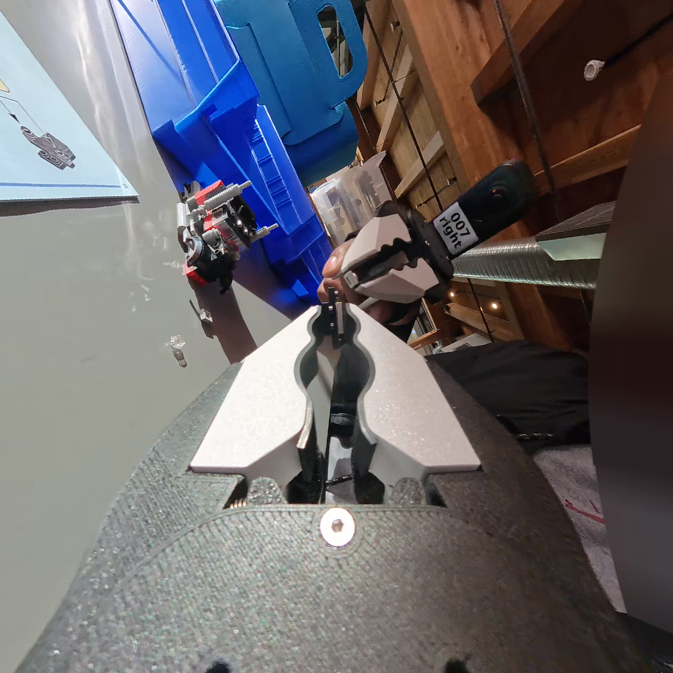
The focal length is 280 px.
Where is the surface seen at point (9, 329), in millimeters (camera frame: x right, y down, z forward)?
(-104, -2, 90)

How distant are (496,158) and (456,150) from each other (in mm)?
496

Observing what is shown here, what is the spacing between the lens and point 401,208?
243mm

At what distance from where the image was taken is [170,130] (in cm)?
25.4

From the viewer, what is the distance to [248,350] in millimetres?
247

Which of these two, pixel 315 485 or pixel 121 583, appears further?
pixel 315 485

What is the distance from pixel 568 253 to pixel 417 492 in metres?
2.648

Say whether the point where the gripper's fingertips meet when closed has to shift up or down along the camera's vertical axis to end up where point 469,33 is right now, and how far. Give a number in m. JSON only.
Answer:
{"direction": "up", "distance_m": 3.310}

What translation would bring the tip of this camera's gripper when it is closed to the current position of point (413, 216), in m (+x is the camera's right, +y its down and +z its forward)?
(0.065, -0.086, 0.088)

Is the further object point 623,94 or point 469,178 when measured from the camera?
point 469,178

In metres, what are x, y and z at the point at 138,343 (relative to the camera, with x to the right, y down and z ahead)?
(-0.096, 0.003, 0.137)

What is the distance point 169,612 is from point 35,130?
20.5 cm

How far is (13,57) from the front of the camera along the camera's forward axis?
0.142 m

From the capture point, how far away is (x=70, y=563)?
0.260ft

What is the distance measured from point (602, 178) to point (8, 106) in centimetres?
382.2

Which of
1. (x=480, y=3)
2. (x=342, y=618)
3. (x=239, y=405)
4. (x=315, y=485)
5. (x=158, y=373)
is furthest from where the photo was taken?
(x=480, y=3)

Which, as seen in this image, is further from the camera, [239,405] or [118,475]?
[118,475]

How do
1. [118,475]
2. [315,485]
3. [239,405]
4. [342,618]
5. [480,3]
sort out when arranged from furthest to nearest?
[480,3] → [315,485] → [118,475] → [239,405] → [342,618]

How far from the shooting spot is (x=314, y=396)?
36.8 centimetres

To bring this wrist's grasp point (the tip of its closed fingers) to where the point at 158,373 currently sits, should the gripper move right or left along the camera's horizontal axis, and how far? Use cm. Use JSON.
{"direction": "left", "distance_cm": 8.9}

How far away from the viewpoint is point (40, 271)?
4.24 inches

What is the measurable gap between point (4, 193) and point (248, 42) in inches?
26.21

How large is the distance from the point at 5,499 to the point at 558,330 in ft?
16.038

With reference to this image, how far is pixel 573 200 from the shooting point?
2.944m

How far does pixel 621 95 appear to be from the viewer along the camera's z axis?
217.3 centimetres

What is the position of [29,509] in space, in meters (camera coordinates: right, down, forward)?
(-0.083, 0.047, 0.076)

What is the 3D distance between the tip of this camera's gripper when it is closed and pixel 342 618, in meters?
0.125
